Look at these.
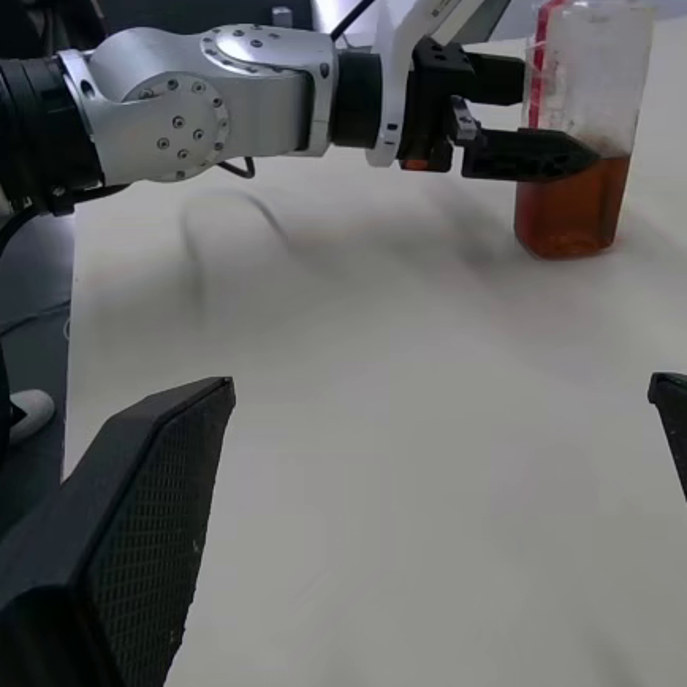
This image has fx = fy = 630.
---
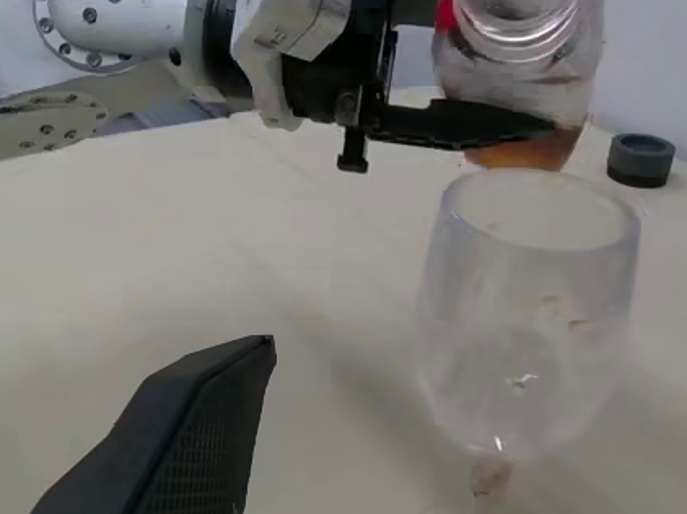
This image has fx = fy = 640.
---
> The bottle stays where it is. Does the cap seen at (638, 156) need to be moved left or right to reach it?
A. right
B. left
B
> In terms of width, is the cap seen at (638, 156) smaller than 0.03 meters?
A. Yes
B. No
B
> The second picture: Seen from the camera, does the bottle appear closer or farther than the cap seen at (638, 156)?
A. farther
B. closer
B
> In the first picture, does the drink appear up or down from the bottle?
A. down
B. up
A
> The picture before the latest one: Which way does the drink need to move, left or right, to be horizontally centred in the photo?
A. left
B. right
A
